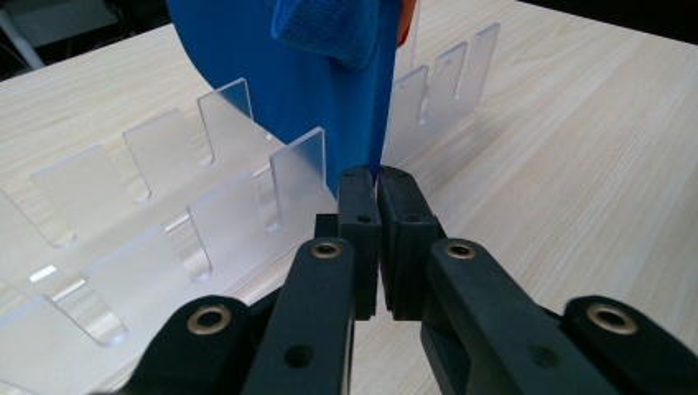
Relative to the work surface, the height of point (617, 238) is 0.00 m.
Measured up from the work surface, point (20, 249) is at 0.04 m.
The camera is 0.17 m above the work surface.
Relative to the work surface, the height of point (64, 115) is 0.00 m.
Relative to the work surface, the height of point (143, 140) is 0.06 m.
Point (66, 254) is 0.02 m above the work surface.
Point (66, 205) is 0.04 m above the work surface.
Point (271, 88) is 0.07 m above the work surface.
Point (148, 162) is 0.05 m above the work surface.
